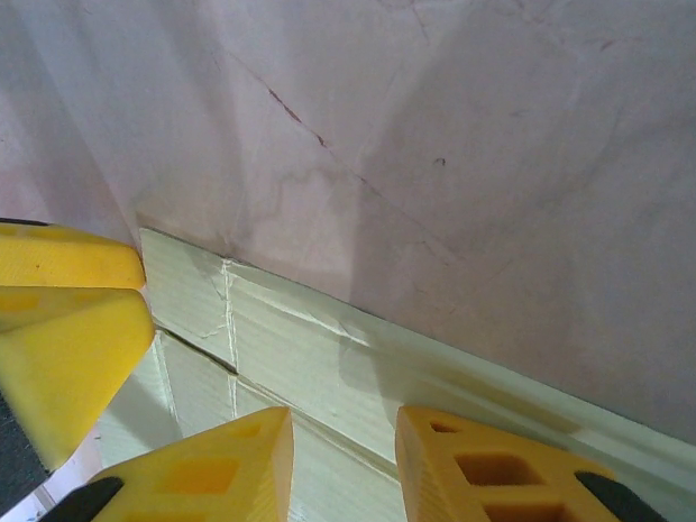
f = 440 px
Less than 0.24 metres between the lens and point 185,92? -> yes
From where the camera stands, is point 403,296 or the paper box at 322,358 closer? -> point 403,296
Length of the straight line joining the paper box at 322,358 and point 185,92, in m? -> 0.070 metres
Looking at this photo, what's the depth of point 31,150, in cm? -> 17.8 centimetres
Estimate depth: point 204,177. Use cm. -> 10.9 centimetres
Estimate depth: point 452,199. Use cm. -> 7.0 centimetres
